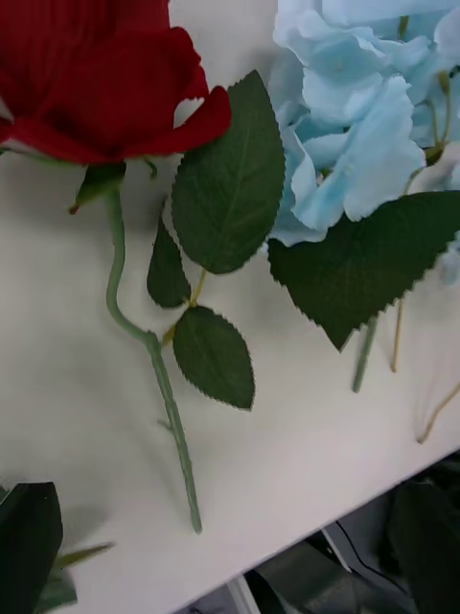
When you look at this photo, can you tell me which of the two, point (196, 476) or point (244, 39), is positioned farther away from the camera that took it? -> point (196, 476)
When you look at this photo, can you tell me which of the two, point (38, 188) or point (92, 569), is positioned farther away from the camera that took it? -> point (92, 569)
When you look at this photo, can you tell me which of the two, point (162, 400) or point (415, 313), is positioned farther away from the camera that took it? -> point (415, 313)
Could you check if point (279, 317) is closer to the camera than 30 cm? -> Yes
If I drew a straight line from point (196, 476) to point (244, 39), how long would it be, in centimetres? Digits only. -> 26.1
